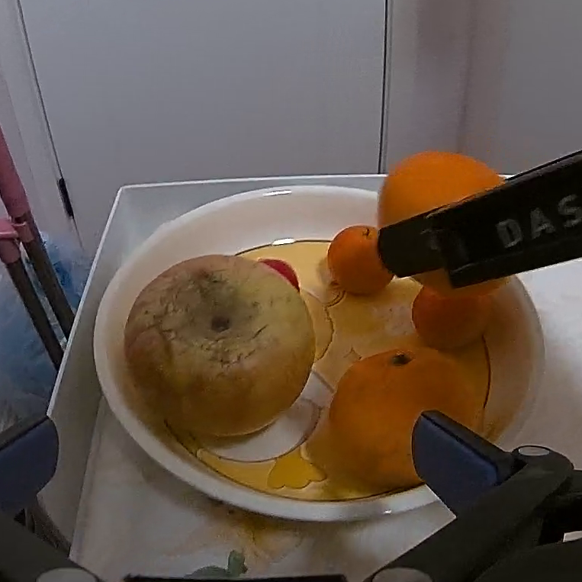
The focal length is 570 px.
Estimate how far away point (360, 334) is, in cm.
27.4
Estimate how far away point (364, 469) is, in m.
0.192
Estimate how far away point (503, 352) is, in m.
0.241
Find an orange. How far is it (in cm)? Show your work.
Pixel: (355, 265)
Edges: (345, 229), (368, 295)
Apparent size = √((368 − 345)² + (295 − 229)²) = 70 px
True size ≈ 3.6 cm
Depth = focal length × true size ÷ apparent size = 570 × 3.6 ÷ 70 = 29.3 cm
